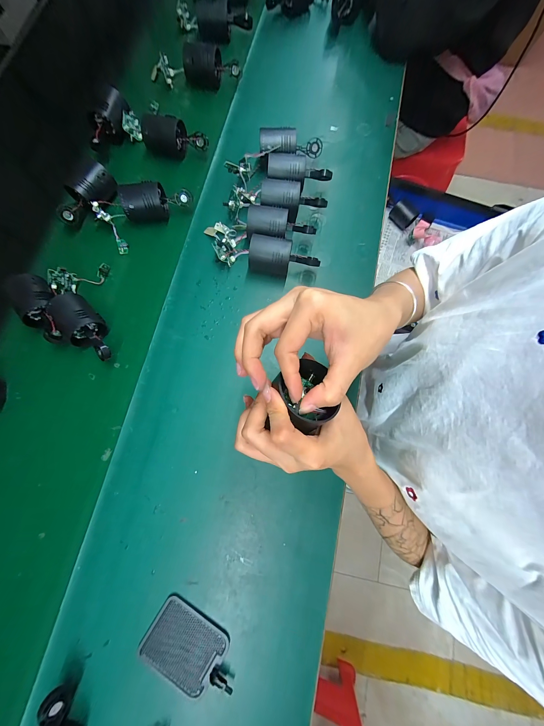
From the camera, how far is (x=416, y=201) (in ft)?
2.47

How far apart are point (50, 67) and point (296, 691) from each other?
1.39m

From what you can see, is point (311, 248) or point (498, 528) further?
point (311, 248)

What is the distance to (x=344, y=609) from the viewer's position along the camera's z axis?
0.97m

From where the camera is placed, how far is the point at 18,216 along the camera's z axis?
0.71 metres

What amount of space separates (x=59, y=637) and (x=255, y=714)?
0.27 m

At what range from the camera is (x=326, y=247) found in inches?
17.82

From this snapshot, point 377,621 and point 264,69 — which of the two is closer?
point 264,69

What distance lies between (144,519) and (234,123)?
73.6 cm

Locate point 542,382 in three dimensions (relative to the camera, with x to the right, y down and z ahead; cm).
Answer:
(18.8, 1.4, 17.3)

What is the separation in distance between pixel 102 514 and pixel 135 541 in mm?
61

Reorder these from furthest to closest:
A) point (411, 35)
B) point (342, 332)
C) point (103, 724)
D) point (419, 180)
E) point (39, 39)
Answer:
1. point (419, 180)
2. point (39, 39)
3. point (411, 35)
4. point (103, 724)
5. point (342, 332)

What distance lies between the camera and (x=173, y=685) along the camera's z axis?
0.31m

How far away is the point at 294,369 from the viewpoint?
0.18 m

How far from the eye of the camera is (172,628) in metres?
0.32

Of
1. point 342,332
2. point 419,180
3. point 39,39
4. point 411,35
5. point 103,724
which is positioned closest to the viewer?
point 342,332

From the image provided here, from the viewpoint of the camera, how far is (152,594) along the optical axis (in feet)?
1.10

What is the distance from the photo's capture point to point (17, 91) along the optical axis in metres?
0.62

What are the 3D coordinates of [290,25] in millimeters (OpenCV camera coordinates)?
(44, -817, 602)

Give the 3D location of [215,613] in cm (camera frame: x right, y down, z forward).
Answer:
(-7.5, 33.1, 32.9)

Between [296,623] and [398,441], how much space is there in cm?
27.7

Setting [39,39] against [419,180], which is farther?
[419,180]

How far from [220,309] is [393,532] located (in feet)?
1.28
